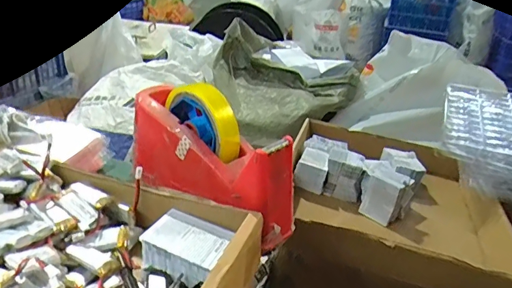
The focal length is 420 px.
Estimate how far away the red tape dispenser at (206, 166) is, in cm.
41.8
